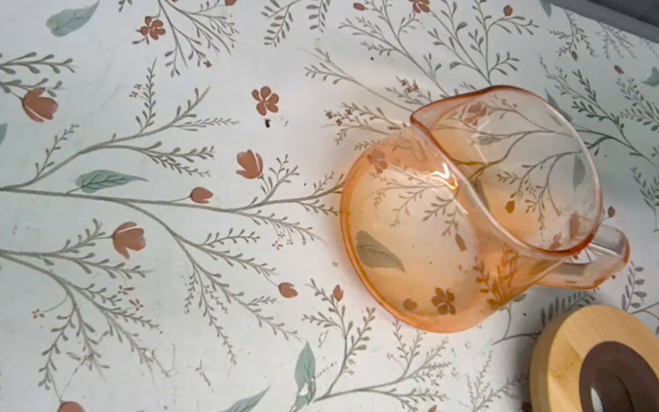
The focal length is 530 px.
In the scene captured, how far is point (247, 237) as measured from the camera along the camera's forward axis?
26.6cm

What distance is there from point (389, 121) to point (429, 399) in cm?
15.1

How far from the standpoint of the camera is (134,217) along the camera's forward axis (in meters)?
0.243

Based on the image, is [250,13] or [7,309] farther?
[250,13]

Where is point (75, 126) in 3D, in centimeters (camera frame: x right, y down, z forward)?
(-12.3, -3.5, 24.6)

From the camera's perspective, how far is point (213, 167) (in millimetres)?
271

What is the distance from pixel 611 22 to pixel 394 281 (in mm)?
327

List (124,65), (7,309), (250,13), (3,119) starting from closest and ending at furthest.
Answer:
(7,309) → (3,119) → (124,65) → (250,13)

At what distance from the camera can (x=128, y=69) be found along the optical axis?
0.882 ft

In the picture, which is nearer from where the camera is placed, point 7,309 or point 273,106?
point 7,309

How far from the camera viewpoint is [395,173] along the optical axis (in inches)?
12.64

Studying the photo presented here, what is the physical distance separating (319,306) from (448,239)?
0.093m

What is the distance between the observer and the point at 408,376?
0.278 meters

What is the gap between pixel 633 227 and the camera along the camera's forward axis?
39.5 cm

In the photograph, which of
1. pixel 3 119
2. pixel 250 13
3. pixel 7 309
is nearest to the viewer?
pixel 7 309

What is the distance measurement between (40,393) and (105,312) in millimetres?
40

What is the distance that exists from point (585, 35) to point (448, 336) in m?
0.277

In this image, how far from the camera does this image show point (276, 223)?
0.275 meters

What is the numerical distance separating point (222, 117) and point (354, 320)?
0.122 m

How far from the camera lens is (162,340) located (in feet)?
0.750

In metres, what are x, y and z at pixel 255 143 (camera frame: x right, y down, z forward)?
(-0.041, -0.031, 0.287)

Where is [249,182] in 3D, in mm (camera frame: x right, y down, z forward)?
(-43, -11, 277)

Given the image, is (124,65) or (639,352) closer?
(124,65)
